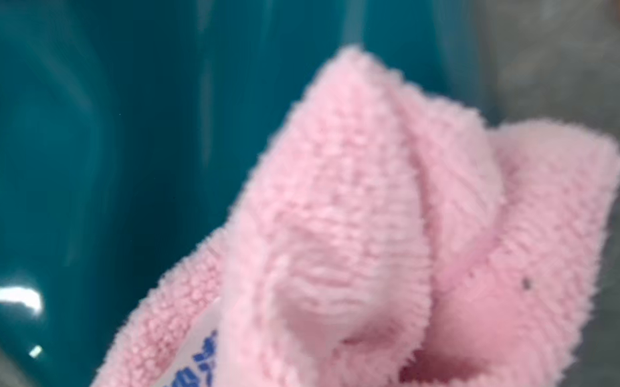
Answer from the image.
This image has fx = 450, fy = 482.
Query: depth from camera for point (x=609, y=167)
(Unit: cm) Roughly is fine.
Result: 9 cm
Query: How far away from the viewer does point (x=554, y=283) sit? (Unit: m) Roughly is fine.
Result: 0.08 m
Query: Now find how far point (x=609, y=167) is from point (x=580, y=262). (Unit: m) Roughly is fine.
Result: 0.02 m
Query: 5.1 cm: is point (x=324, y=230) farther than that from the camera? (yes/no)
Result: yes
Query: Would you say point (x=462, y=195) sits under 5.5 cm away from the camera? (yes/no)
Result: no
